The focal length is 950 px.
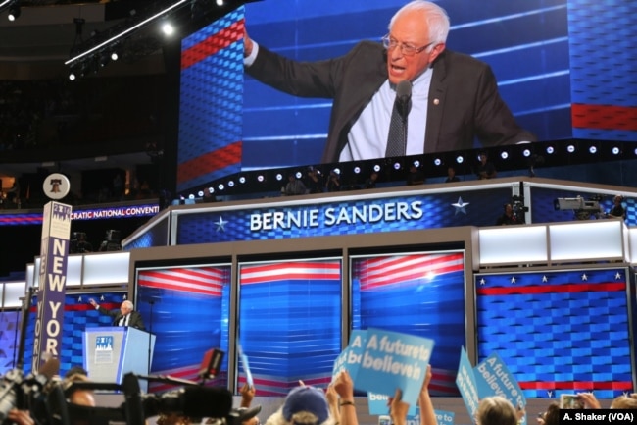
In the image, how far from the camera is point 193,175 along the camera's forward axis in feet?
55.6

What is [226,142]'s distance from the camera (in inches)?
647

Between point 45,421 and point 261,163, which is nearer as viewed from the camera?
point 45,421

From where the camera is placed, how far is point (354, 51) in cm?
1598

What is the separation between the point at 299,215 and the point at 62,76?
17425mm

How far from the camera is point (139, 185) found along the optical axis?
25641 mm

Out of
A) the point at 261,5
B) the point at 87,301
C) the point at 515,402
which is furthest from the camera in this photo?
the point at 261,5

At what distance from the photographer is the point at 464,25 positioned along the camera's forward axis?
50.0 ft

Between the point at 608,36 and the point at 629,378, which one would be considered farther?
the point at 608,36

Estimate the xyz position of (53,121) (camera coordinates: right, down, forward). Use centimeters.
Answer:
(-742, -255, 2655)

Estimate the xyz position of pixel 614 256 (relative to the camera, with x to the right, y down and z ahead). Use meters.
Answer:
(2.94, 0.44, 9.39)

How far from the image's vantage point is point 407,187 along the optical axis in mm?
10688

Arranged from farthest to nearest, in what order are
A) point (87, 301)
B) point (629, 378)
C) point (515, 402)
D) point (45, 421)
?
point (87, 301), point (629, 378), point (515, 402), point (45, 421)

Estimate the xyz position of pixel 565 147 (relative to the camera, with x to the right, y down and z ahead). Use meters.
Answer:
(3.61, -0.94, 13.84)

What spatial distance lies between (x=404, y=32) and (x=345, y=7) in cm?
129

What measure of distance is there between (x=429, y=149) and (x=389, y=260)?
16.0 feet

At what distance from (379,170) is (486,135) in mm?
1738

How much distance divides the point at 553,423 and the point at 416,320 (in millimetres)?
6375

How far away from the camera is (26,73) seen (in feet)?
88.6

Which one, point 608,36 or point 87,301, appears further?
point 608,36

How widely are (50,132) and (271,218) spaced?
16891 mm

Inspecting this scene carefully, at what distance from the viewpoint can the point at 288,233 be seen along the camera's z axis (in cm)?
1119

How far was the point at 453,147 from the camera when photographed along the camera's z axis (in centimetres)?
1473
